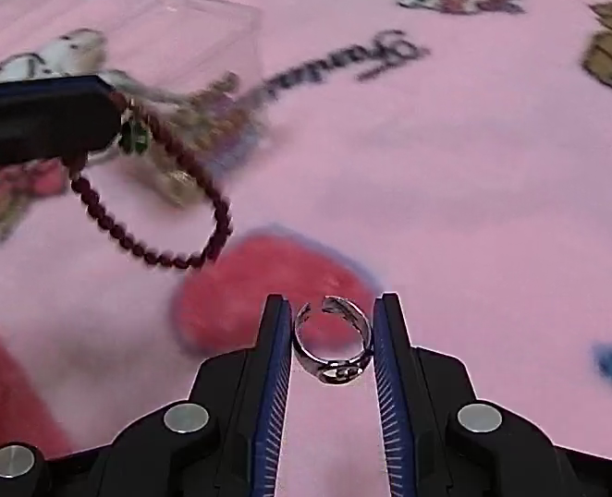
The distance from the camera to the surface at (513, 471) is 70 mm.
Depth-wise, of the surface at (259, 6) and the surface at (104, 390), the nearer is the surface at (104, 390).
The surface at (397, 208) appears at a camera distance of 263 mm.
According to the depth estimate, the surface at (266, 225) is 265 mm from the camera.
